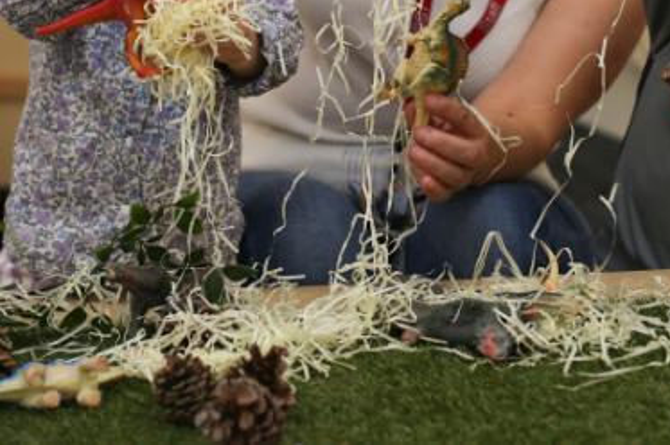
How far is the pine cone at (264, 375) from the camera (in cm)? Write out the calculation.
Endpoints: (228, 370), (292, 407)
Real span ≈ 5.5 cm
Span in pixels = √((292 − 228)² + (407 − 370)²) = 74 px
Focal length ≈ 2980 px
Distance = focal length × real span ÷ span in pixels = 2980 × 5.5 ÷ 74 = 221.5 cm
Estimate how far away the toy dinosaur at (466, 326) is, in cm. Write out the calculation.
Endpoints: (405, 324), (518, 350)
Real span ≈ 9.1 cm
Span in pixels = √((518 − 405)² + (350 − 324)²) = 116 px
Distance = focal length × real span ÷ span in pixels = 2980 × 9.1 ÷ 116 = 233.8 cm
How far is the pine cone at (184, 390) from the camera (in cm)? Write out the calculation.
Endpoints: (201, 360), (164, 417)
Real span ≈ 5.0 cm
Span in pixels = √((201 − 164)² + (417 − 360)²) = 68 px
Distance = focal length × real span ÷ span in pixels = 2980 × 5.0 ÷ 68 = 219.1 cm
